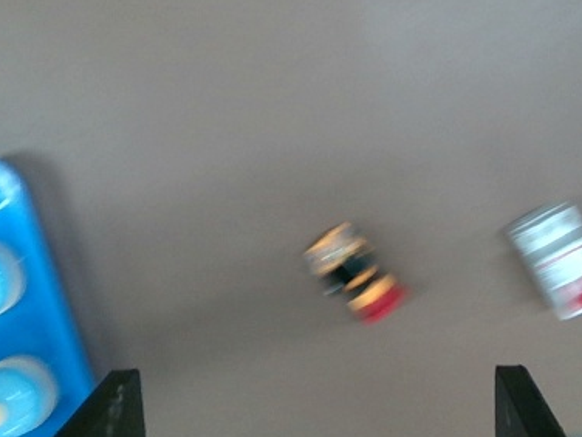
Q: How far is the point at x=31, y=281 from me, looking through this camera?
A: around 53.5 cm
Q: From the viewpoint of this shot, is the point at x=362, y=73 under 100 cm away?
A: yes
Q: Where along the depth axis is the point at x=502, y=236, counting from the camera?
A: around 47.2 cm
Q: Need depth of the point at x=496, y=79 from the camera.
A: around 44.7 cm
